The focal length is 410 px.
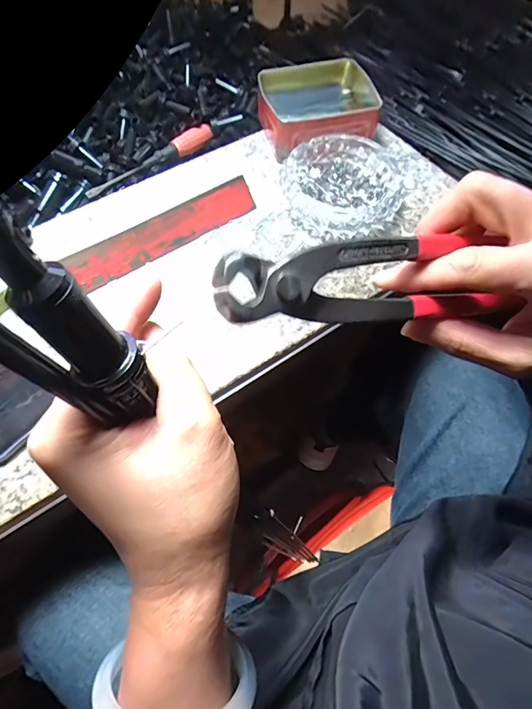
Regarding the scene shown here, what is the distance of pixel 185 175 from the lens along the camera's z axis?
45.2 cm

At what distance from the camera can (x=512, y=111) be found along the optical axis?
48.6 centimetres

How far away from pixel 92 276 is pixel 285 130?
0.821 feet

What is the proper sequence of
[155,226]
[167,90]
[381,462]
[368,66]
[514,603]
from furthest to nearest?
[381,462]
[368,66]
[167,90]
[155,226]
[514,603]

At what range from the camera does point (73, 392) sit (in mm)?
129

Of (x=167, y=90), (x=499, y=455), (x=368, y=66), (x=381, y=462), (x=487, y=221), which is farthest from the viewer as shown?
(x=381, y=462)

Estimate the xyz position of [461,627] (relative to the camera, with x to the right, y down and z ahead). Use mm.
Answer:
(104, 145, 217)

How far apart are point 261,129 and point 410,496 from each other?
1.559 feet

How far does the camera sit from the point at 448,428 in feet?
1.58

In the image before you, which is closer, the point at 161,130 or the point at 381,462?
the point at 161,130

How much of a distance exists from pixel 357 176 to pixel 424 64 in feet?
0.91

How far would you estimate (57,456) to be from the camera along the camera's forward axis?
141 millimetres

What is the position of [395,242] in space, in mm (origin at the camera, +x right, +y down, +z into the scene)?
(56, -48, 176)

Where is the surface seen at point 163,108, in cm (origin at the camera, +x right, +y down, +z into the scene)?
(-12.0, -28.8, 47.7)

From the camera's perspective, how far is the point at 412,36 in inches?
21.83

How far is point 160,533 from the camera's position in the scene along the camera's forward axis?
14.5cm

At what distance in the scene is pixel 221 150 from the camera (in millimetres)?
474

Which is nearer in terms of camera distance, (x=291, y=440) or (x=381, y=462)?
(x=291, y=440)

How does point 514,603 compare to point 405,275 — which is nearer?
point 405,275

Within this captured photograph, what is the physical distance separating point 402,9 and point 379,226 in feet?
1.20

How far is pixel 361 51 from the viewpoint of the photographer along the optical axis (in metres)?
0.59

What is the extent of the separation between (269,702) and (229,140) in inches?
22.26

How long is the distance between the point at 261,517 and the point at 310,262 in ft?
2.96
